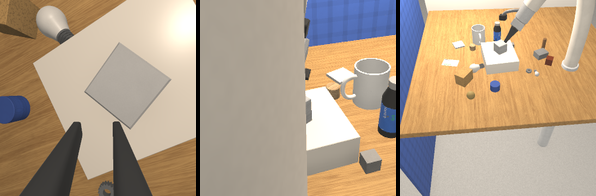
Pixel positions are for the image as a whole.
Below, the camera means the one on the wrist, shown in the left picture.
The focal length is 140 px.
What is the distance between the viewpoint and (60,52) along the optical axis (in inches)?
7.39

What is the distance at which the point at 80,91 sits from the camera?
181 millimetres

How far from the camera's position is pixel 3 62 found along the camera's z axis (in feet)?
0.984

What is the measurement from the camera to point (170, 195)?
0.697 feet

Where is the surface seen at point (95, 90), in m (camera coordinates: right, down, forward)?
(-0.002, -0.007, 0.122)

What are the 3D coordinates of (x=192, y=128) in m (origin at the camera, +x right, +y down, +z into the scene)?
(0.099, 0.032, 0.143)

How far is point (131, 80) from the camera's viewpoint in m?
0.112

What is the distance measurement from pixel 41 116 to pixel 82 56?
156 mm

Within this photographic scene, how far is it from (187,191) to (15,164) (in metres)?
0.310

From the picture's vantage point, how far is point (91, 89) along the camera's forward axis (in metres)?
0.123

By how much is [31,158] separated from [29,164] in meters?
0.013

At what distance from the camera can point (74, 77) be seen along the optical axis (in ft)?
0.600

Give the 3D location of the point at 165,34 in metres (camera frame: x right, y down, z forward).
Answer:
(0.073, -0.067, 0.148)

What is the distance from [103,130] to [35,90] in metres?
0.169

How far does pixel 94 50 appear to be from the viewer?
173 mm

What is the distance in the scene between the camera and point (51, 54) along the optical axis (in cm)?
19.2
